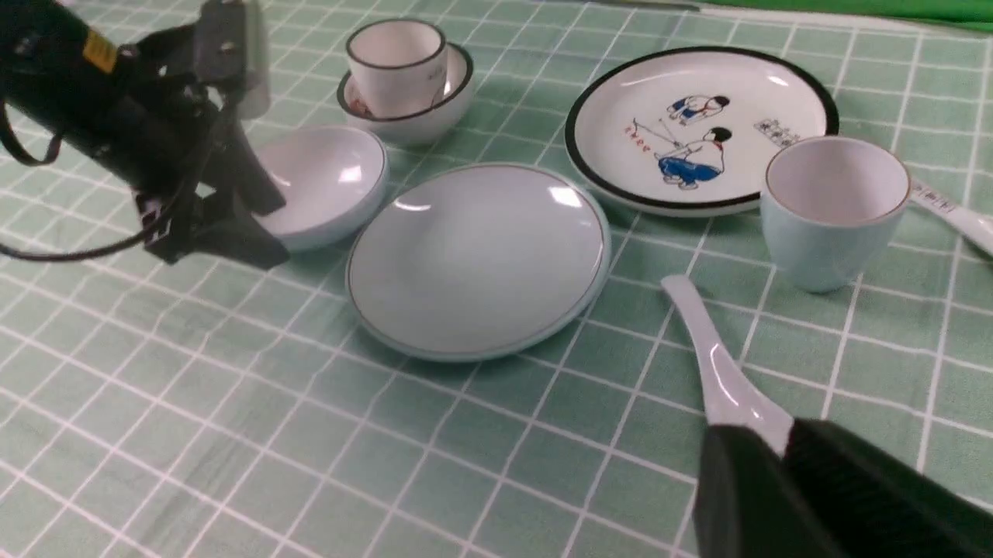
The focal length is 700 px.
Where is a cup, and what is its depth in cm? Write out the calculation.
Pixel: (835, 192)
Edge pixels: (792, 282), (858, 139)
Span in the image = sqrt((858 - 792)^2 + (282 - 139)^2) = 157 px
True span: about 8.8 cm
Depth = focal length * true span / span in the image = 700 * 8.8 / 157 = 39.2 cm
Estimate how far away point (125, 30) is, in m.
0.845
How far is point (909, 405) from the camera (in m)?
0.374
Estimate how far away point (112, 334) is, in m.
0.514
